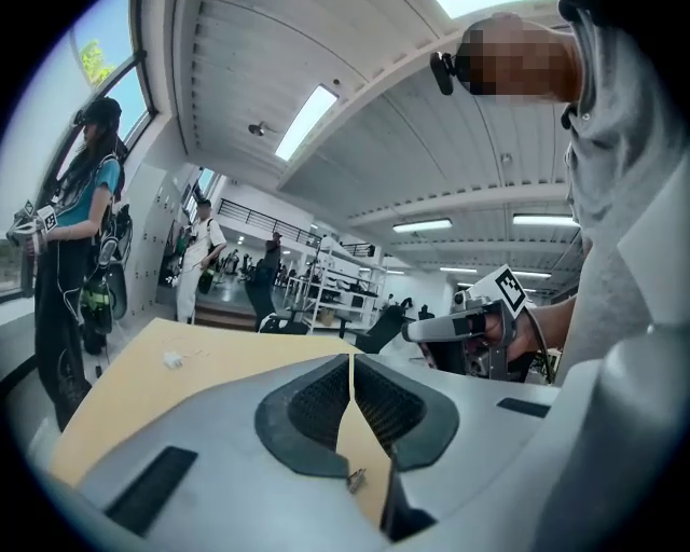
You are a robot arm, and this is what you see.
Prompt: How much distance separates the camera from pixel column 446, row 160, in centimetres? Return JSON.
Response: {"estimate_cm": 158.8}

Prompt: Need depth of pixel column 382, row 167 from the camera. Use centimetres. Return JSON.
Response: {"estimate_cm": 207.2}

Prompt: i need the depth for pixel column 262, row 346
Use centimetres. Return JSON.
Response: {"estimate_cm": 60.8}

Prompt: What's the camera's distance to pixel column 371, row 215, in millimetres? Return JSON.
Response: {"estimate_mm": 3512}

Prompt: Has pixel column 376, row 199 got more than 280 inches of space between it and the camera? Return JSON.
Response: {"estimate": false}

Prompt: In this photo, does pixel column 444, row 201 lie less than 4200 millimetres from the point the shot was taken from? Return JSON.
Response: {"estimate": true}

